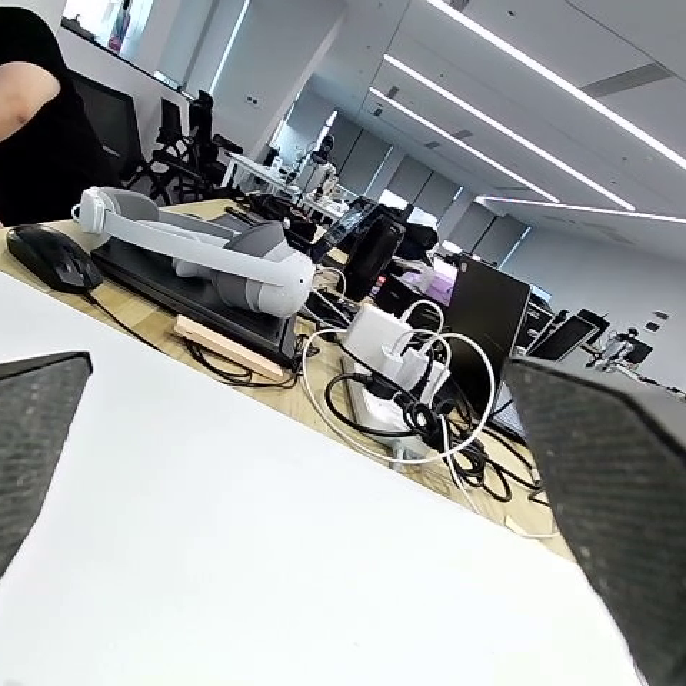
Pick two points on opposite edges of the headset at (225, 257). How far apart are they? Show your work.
Actual size ≈ 28.8 cm
Endpoints: (79, 223), (313, 278)
Size in pixels = √((313 - 79)² + (278 - 223)²) = 240 px
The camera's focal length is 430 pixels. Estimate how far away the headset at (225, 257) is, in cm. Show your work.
Distance = focal length × actual size / size in pixels = 430 × 28.8 / 240 = 51.6 cm
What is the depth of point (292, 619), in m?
0.25
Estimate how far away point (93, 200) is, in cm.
50.6
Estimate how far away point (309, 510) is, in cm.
33.4
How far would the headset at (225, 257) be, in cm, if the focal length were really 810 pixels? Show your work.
Distance = focal length × actual size / size in pixels = 810 × 28.8 / 240 = 97.2 cm
